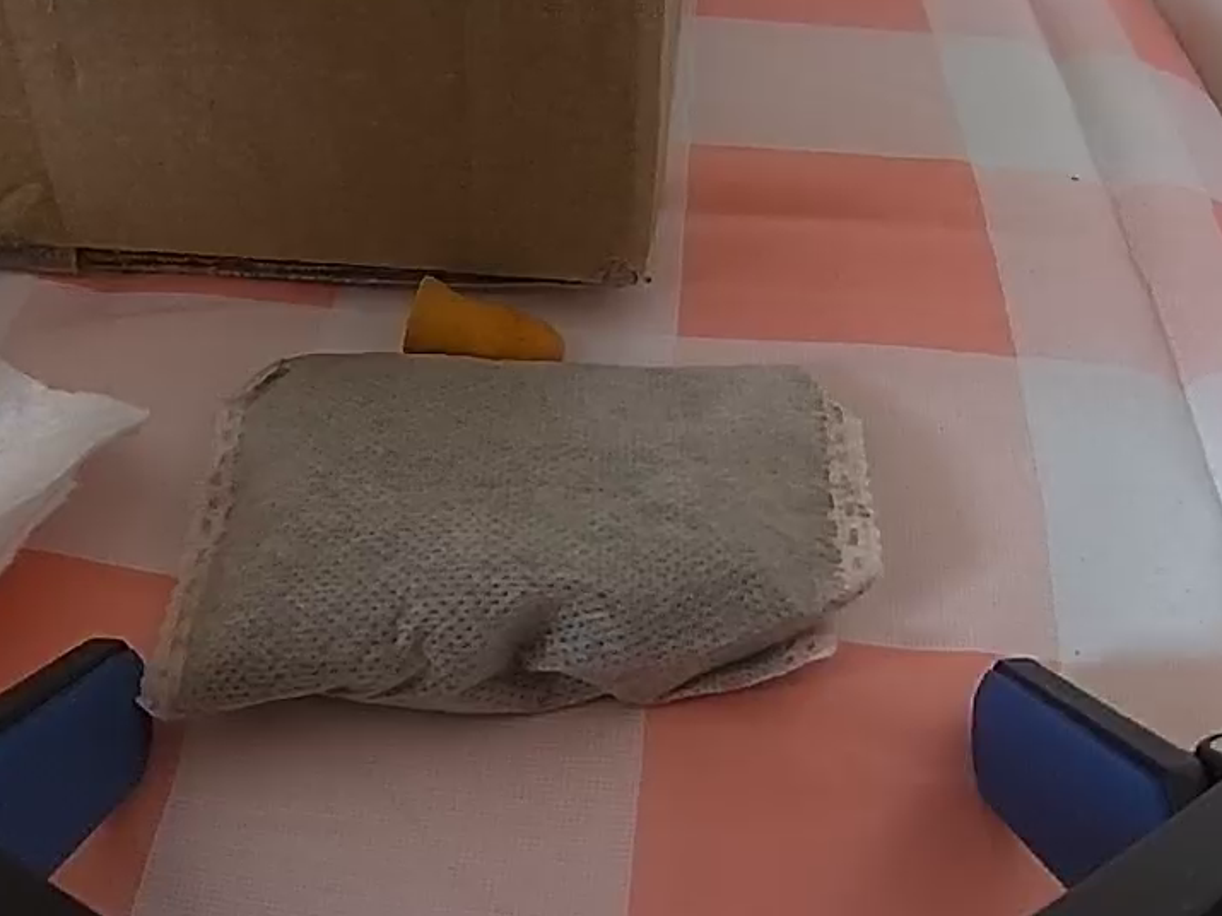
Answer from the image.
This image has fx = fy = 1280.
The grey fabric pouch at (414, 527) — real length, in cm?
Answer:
About 8.7 cm, I think.
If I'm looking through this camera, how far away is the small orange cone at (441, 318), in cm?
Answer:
It's about 19.0 cm away.
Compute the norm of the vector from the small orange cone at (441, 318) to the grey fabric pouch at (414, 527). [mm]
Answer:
Close to 46 mm.
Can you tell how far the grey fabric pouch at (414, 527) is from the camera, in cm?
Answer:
Close to 15.2 cm.
